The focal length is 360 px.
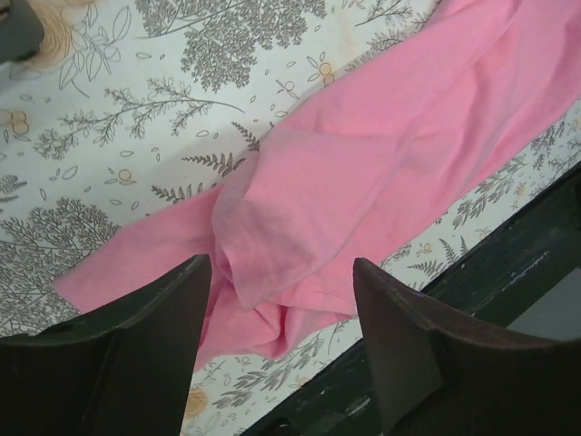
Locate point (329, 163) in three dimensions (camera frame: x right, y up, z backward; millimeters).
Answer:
(29, 36, -220)

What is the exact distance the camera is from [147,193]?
0.243 m

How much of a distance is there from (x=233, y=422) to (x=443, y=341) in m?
0.302

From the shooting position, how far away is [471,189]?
0.342m

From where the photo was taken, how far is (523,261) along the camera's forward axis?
40.3 centimetres

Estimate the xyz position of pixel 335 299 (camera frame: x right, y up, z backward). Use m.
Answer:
(0.041, -0.061, -0.278)

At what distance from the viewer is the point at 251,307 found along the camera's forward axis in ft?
0.683

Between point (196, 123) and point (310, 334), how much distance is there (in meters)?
0.197

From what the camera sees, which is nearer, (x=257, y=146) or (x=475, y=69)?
(x=257, y=146)

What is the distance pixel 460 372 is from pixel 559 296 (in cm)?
50.6

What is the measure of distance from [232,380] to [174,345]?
0.221 meters

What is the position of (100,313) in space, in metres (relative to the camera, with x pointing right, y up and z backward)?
(-0.044, -0.022, -0.085)

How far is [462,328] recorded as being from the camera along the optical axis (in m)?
0.075

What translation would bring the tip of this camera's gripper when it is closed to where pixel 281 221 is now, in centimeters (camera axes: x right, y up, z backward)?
(0.1, 1.8, -4.6)

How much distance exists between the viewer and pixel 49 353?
4.9cm

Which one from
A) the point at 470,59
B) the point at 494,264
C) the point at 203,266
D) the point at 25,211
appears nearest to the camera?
the point at 203,266

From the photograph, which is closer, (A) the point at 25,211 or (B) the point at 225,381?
(A) the point at 25,211

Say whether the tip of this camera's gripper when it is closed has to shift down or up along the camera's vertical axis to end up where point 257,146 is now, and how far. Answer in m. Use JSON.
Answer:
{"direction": "up", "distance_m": 0.073}

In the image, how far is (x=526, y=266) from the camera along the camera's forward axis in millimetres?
407

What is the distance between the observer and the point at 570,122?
1.232 feet

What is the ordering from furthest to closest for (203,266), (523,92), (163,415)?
(523,92), (203,266), (163,415)

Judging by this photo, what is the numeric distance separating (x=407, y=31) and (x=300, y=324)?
0.809 ft

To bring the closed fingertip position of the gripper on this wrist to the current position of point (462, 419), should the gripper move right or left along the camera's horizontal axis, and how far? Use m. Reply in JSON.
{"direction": "right", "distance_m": 0.034}

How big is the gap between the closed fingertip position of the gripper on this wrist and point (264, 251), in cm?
5.8

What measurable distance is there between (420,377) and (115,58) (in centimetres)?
23.5

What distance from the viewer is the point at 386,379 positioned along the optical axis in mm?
102

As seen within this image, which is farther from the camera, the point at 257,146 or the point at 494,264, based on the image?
the point at 494,264
